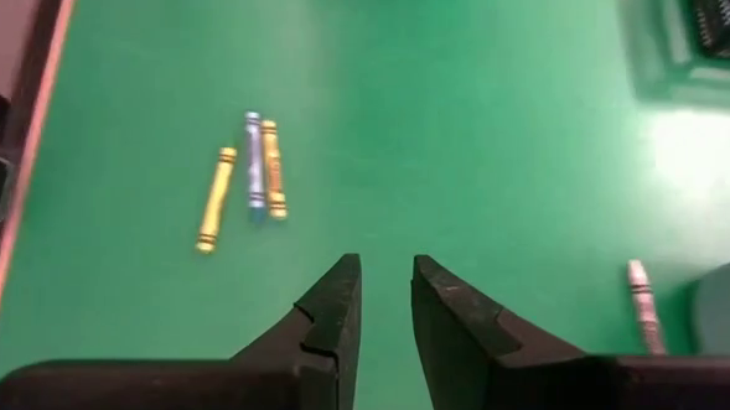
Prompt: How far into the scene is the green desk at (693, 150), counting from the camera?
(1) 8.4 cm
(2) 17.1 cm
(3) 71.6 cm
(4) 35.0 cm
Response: 4

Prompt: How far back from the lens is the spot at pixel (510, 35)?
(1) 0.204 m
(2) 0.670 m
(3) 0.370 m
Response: 3

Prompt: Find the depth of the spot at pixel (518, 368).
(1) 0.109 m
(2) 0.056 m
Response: 2

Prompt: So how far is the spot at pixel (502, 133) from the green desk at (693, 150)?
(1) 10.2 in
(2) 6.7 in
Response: 2

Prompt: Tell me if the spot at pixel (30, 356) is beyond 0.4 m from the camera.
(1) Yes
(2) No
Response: 2

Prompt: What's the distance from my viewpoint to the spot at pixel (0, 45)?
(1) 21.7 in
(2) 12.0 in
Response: 2

